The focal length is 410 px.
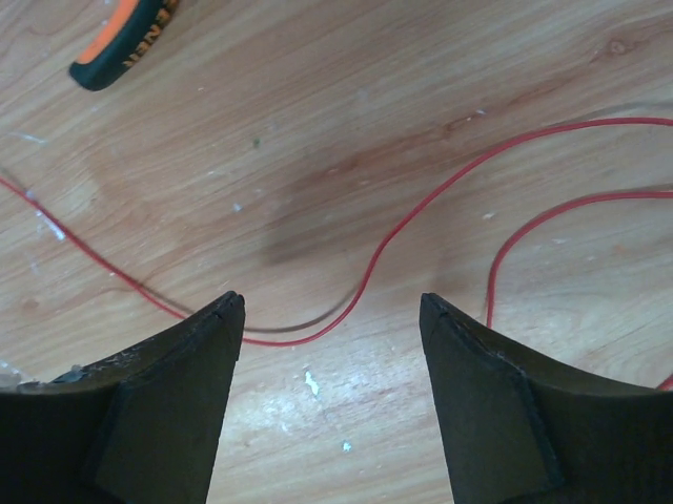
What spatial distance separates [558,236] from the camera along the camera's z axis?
143 millimetres

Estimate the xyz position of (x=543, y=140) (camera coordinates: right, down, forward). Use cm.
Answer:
(7.1, -3.7, 13.7)

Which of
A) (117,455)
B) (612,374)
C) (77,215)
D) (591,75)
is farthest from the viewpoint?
(77,215)

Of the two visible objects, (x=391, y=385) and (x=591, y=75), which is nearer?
(x=591, y=75)

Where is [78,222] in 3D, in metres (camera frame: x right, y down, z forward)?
(-0.114, -0.012, 0.181)

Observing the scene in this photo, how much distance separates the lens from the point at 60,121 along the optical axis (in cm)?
17.1

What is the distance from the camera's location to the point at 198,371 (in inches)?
3.96

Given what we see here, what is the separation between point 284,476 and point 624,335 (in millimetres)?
156

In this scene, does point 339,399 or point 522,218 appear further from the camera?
point 339,399

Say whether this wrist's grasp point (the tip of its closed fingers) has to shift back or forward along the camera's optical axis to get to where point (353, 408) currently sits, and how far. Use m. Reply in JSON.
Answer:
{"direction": "forward", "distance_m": 0.027}

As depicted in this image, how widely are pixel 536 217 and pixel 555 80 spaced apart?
45 millimetres

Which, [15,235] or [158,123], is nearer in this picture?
[158,123]

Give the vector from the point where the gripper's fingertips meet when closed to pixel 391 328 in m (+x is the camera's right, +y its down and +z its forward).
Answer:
(0.030, 0.012, 0.015)

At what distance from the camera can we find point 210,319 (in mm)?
114

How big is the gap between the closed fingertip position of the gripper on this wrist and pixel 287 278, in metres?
0.023

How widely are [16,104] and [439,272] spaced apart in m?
0.190

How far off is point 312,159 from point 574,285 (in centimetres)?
10.6

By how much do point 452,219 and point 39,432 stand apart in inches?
5.17

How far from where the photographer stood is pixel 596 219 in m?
0.139

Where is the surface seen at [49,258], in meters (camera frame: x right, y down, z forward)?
(-0.132, 0.004, 0.189)

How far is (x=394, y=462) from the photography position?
0.178m

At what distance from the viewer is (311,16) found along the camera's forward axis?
0.465 ft

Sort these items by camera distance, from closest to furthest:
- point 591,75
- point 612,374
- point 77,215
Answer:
point 591,75, point 612,374, point 77,215

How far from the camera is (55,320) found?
197 millimetres

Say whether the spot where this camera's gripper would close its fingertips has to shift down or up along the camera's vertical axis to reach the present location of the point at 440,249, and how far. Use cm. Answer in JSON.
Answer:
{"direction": "up", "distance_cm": 2.0}

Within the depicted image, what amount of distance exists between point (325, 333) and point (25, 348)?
158mm

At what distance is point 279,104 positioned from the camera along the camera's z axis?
15.1 centimetres
